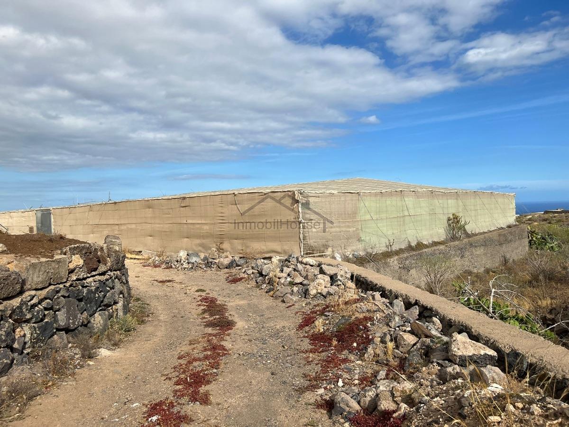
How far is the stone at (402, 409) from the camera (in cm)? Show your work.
Endpoints: (405, 403), (396, 418)
Physical span ≈ 14.5 cm
Span in pixels = √((405 − 396)² + (418 − 403)²) = 17 px
Focal length ≈ 390 px
Depth = focal length × physical span / span in pixels = 390 × 14.5 / 17 = 332.6 cm
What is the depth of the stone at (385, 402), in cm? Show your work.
Endpoints: (387, 390), (387, 412)
Physical span ≈ 19.0 cm
Span in pixels = 412 − 390 = 22 px
Depth = focal length × physical span / span in pixels = 390 × 19.0 / 22 = 336.8 cm
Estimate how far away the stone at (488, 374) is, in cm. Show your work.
Endpoints: (469, 374), (506, 377)
Physical span ≈ 33.0 cm
Span in pixels = √((506 − 469)² + (377 − 374)²) = 37 px
Depth = focal length × physical span / span in pixels = 390 × 33.0 / 37 = 347.8 cm
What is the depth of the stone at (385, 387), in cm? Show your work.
Endpoints: (375, 387), (397, 383)
Physical span ≈ 22.3 cm
Span in pixels = √((397 − 375)² + (387 − 383)²) = 22 px
Depth = focal length × physical span / span in pixels = 390 × 22.3 / 22 = 395.3 cm
